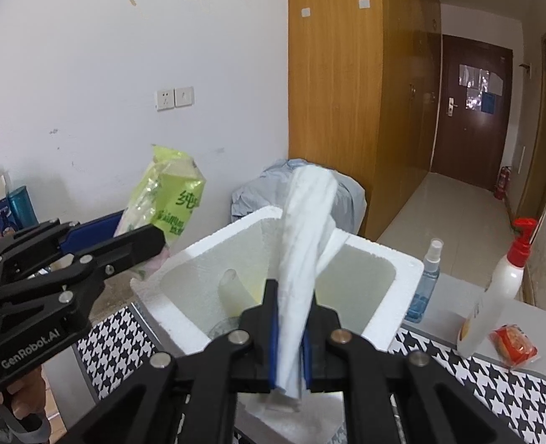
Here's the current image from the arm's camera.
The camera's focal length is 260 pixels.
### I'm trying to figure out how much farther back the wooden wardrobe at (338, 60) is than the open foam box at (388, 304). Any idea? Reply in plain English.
The depth of the wooden wardrobe at (338, 60) exceeds that of the open foam box at (388, 304) by 97.7 cm.

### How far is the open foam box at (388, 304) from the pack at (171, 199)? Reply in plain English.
The open foam box at (388, 304) and the pack at (171, 199) are 15.2 cm apart.

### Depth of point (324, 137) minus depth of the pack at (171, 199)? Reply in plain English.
Point (324, 137) sits deeper in the scene than the pack at (171, 199), by 126.4 cm.

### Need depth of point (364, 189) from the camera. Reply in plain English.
From the lens, point (364, 189) is about 136.8 cm away.

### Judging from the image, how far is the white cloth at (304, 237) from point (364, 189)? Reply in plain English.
The distance from the white cloth at (304, 237) to point (364, 189) is 136.7 cm.

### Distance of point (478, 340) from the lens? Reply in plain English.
Measured from the camera, point (478, 340) is 21.7 cm away.

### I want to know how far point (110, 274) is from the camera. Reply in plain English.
From where the picture was taken, point (110, 274) is about 10.6 cm away.

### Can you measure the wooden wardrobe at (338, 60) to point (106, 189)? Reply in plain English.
The straight-line distance between the wooden wardrobe at (338, 60) and point (106, 189) is 126.6 cm.

